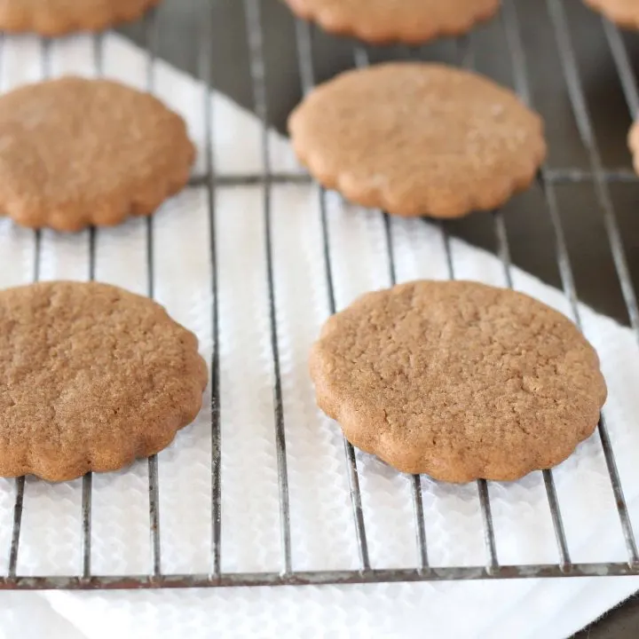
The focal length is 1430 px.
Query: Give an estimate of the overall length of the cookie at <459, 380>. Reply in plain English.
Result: I make the cookie at <459, 380> about 0.071 metres.
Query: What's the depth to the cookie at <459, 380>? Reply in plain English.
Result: Depth: 0.347 metres.
